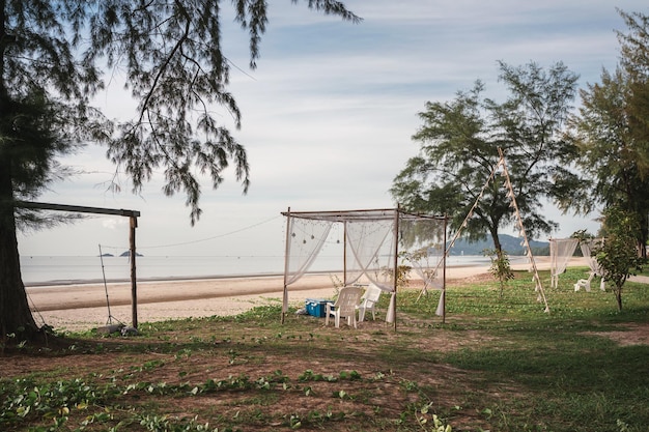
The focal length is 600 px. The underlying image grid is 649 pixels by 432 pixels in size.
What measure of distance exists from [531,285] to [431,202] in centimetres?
782

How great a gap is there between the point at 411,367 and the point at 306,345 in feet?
6.81

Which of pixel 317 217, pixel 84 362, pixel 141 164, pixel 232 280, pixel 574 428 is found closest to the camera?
pixel 574 428

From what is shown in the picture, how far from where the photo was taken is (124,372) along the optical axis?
6.67 metres

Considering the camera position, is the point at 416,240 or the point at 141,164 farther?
the point at 416,240

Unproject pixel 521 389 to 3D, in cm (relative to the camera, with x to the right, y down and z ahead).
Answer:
(210, 184, 634)

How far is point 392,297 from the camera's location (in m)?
11.3

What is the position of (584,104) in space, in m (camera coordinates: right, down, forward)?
(13.18, -5.68, 30.25)

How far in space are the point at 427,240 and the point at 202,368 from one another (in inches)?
322

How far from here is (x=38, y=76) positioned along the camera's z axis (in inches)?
365

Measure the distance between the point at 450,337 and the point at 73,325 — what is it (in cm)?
816

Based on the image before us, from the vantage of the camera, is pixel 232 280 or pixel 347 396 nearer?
pixel 347 396

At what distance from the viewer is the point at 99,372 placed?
676 centimetres

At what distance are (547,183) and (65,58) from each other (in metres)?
23.4

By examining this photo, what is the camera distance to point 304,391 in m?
5.77

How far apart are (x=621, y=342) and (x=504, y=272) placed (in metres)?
7.52

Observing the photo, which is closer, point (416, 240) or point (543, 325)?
point (543, 325)

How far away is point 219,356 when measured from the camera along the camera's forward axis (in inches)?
296

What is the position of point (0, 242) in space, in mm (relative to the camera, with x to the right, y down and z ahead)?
(-4625, 385, 8508)

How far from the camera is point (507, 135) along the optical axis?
27.6 metres

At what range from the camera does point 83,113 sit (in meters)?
9.85

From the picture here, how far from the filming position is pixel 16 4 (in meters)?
8.70

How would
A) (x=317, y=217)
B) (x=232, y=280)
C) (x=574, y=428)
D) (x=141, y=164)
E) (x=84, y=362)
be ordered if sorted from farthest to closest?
(x=232, y=280) → (x=317, y=217) → (x=141, y=164) → (x=84, y=362) → (x=574, y=428)
